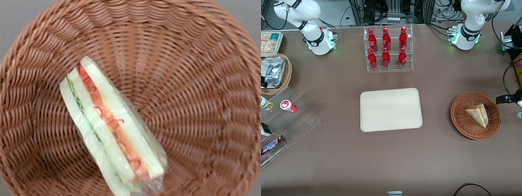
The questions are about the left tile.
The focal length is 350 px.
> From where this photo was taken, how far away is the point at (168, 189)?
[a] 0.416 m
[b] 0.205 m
a
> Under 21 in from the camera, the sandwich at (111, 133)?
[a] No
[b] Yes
b
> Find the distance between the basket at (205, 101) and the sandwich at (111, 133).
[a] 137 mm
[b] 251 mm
a
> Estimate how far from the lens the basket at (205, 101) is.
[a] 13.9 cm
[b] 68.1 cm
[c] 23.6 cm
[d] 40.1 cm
d
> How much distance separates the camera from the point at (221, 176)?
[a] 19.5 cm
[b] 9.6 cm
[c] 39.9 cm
c
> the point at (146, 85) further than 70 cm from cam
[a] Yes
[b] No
b
